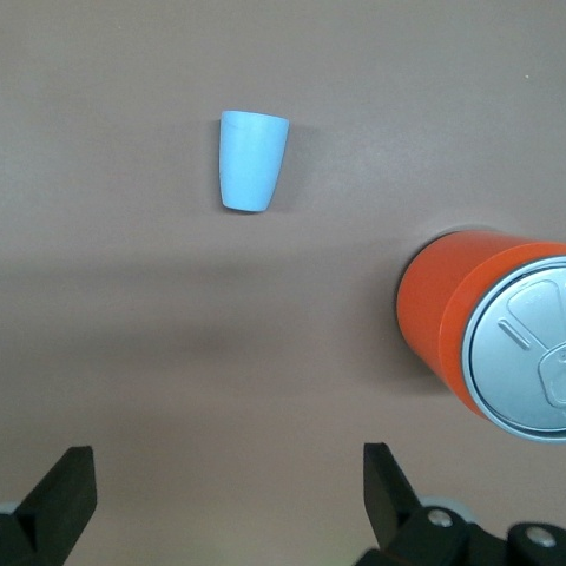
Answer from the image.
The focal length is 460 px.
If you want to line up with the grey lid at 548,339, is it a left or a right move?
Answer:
Right
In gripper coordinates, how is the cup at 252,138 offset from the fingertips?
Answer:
Right: 6 millimetres, up: 179 millimetres, forward: 357 millimetres
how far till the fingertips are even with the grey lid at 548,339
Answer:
Approx. 214 millimetres
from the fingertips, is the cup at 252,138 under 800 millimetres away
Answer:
Yep
